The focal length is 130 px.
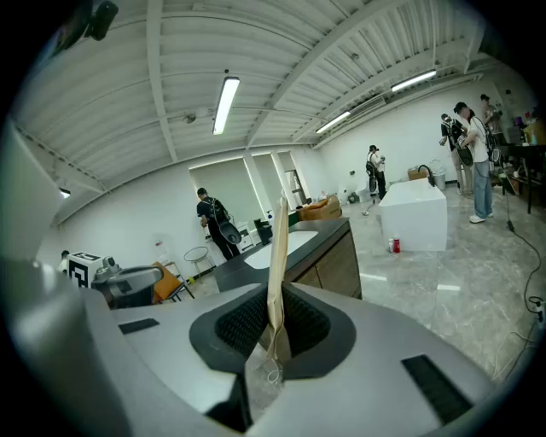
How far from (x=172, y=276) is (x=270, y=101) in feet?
11.602

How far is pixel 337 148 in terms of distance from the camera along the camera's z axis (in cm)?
428.6

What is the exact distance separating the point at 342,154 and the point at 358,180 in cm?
116.6

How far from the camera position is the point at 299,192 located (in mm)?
4906

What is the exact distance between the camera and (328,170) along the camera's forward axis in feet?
16.184

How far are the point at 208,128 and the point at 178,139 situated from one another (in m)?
0.672

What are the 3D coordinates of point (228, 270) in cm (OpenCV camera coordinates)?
(-25.1, 27.9, 65.8)

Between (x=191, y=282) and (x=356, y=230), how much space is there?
370.2 cm

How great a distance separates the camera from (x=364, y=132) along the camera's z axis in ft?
10.686

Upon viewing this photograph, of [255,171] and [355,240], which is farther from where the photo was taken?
[255,171]

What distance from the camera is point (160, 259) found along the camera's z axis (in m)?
2.181

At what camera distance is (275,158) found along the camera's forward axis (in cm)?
415.7

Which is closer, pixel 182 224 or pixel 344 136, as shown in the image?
pixel 182 224

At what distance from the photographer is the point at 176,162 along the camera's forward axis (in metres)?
2.482

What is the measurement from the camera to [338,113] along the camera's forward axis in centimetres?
307.8

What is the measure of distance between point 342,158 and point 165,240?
19.900 feet

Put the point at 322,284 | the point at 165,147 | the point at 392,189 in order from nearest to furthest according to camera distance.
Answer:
the point at 322,284, the point at 392,189, the point at 165,147

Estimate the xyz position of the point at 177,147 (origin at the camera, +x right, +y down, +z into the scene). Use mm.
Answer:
(-2166, -1640, 2285)

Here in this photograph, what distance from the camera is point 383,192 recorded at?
2952 millimetres

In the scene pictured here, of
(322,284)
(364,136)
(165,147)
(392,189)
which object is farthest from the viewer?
(364,136)

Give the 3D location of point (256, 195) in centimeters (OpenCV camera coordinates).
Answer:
(-52.9, -74.3, 377.4)

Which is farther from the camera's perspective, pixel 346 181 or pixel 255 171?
pixel 346 181

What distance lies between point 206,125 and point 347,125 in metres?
4.225
